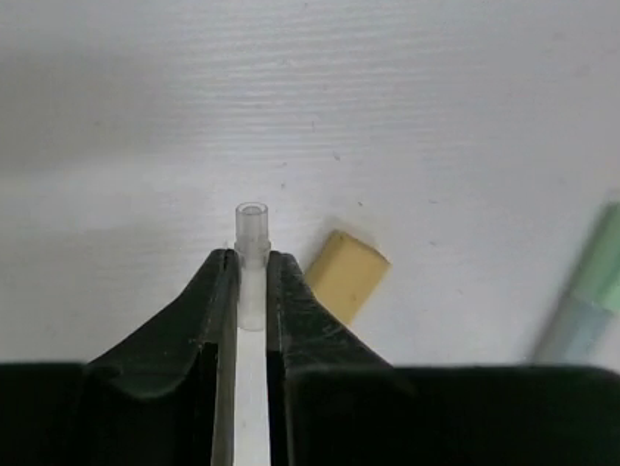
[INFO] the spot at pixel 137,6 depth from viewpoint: 0.170 m
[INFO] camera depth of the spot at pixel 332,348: 0.085 m
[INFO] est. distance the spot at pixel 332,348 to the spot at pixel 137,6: 0.133 m
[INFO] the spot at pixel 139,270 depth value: 0.202 m
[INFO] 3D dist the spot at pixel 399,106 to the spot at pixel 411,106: 0.005 m
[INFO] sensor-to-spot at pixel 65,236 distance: 0.189 m
